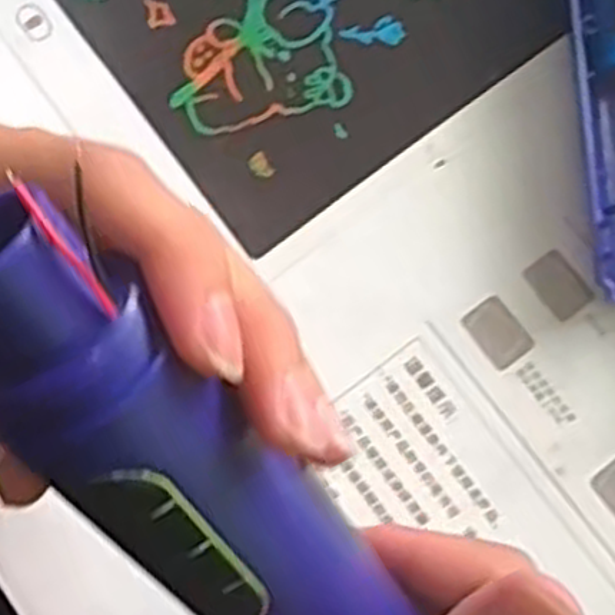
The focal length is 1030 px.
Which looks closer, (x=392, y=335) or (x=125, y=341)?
(x=125, y=341)

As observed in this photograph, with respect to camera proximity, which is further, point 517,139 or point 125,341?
point 517,139

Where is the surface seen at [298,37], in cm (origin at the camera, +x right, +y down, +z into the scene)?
(-0.3, -8.8, 32.8)

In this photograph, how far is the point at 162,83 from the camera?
1.058 feet

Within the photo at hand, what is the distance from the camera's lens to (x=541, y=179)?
328 mm

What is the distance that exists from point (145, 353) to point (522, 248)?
18.5 centimetres

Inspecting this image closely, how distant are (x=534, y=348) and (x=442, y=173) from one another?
0.061m

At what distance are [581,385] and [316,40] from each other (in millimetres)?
136

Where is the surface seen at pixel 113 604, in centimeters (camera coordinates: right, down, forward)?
(-5.5, 8.3, 29.2)

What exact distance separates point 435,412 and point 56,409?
16.9cm

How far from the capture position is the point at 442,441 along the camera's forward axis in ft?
1.021

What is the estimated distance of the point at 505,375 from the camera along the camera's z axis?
0.316 meters

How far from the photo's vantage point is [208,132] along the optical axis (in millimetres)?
322

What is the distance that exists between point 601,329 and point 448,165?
0.068 meters

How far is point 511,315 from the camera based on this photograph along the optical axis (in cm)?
31.9

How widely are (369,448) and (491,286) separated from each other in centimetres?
6.2

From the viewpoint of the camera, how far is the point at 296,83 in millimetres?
326

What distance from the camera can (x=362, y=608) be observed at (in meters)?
0.220

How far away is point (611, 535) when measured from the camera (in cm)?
31.1

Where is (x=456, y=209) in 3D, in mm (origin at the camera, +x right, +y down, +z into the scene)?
(47, -31, 323)
